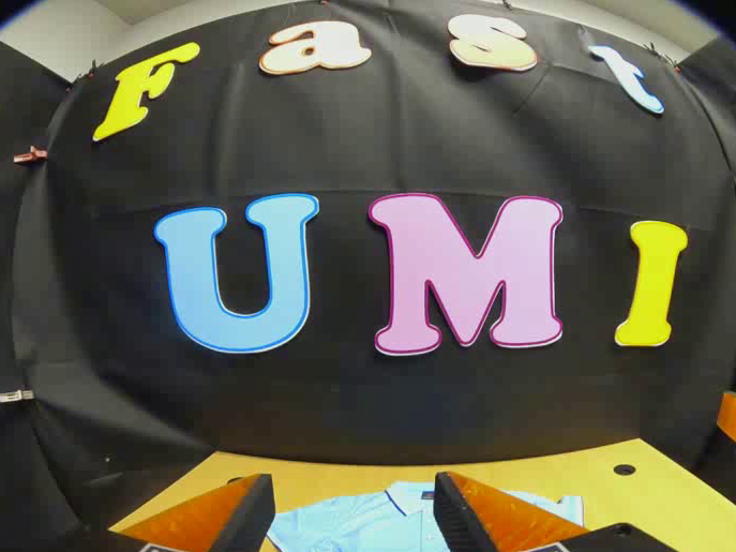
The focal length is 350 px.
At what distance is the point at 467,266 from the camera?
0.578 m

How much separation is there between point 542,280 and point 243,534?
612mm

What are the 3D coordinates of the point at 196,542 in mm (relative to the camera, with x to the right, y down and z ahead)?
(-54, 93, 65)

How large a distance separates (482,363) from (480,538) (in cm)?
54.7

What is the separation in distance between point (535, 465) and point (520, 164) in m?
0.693

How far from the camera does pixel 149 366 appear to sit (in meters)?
0.625

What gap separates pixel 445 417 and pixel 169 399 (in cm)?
61.1

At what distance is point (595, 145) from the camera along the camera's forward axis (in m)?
0.552

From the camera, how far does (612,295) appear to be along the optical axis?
54.8 cm

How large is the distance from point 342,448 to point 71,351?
2.303 ft

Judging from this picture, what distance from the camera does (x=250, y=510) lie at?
9.6 centimetres

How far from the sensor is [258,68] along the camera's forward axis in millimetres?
640

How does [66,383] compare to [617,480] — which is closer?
[617,480]

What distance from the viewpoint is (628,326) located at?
541mm

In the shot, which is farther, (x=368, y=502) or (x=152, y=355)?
(x=152, y=355)

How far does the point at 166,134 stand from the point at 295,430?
81.5 cm

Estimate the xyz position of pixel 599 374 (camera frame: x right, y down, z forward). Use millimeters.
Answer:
(473, 206, 553)

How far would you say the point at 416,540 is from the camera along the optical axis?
1.218 ft

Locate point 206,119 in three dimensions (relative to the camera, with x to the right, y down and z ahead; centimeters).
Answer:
(-35.0, -41.2, 63.5)

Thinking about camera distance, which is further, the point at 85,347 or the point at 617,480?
the point at 85,347

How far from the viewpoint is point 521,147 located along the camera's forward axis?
57.3 cm
